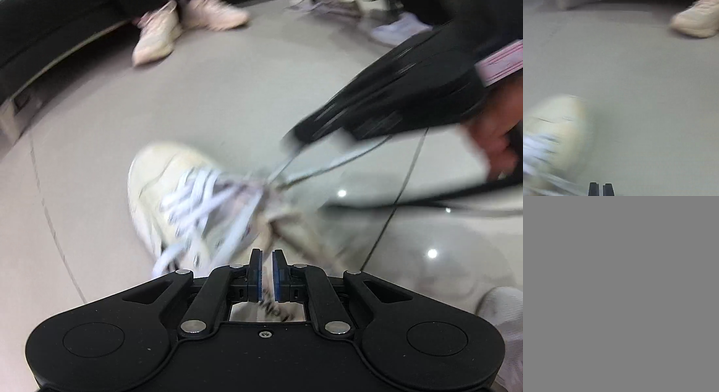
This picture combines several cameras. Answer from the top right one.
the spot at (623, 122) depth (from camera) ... 284 mm
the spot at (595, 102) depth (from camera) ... 316 mm
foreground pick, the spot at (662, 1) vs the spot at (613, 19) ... the spot at (613, 19)
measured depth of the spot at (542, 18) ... 672 mm
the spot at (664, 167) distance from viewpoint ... 228 mm
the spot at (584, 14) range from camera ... 647 mm
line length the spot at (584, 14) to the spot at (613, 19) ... 113 mm
